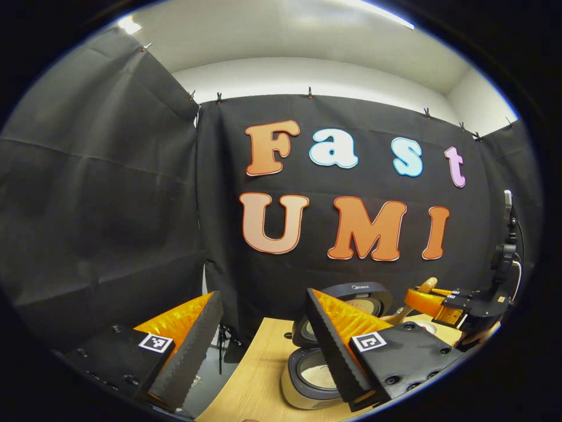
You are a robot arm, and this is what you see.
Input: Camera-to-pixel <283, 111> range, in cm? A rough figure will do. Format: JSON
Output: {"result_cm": 88}
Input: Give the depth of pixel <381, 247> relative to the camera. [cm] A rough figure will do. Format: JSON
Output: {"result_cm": 75}
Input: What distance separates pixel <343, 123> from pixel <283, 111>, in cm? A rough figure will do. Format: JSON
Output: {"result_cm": 33}
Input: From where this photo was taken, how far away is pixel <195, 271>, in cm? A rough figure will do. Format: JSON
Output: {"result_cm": 84}
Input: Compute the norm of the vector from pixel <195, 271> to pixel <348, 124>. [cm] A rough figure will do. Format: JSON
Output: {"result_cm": 115}
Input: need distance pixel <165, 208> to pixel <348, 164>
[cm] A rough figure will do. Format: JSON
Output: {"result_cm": 83}
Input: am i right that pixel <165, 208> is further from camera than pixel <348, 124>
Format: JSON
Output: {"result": false}
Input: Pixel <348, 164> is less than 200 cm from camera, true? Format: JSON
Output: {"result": true}
